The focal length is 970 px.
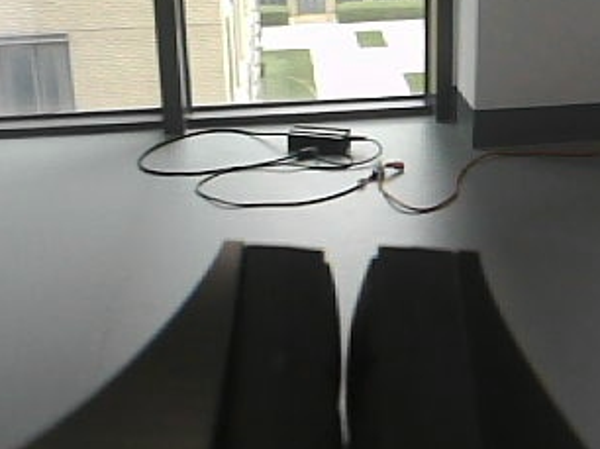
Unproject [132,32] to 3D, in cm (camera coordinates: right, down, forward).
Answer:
(-49.1, -55.9, 279.1)

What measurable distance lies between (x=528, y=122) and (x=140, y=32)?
3.732ft

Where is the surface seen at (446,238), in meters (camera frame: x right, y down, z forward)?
(0.321, 0.029, 2.153)

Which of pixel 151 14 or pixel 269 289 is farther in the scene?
pixel 151 14

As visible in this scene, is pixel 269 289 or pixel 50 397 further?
pixel 50 397

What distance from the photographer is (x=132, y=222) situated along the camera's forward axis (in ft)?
7.53

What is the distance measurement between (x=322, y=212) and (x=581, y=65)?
2.765 feet

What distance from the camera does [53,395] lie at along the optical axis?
1.70 meters

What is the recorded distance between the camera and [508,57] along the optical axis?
2.53 meters

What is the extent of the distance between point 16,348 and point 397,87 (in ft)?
4.86

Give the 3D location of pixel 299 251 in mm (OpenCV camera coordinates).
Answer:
(0, 3, 121)

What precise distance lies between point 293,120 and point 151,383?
2794 mm

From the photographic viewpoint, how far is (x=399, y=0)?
2.79 m

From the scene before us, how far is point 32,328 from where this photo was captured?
6.188 ft

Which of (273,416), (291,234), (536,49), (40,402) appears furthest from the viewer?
(536,49)

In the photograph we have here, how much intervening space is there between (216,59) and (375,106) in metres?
0.49

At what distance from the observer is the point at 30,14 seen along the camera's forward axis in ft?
9.07

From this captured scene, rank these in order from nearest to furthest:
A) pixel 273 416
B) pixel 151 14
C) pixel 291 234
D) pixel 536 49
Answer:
pixel 273 416, pixel 291 234, pixel 536 49, pixel 151 14

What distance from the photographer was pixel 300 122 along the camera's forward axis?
2868mm

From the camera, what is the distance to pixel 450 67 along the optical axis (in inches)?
108.66

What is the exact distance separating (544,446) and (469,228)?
6.942 feet

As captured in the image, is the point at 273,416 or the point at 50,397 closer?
the point at 273,416

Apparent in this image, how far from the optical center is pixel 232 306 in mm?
105
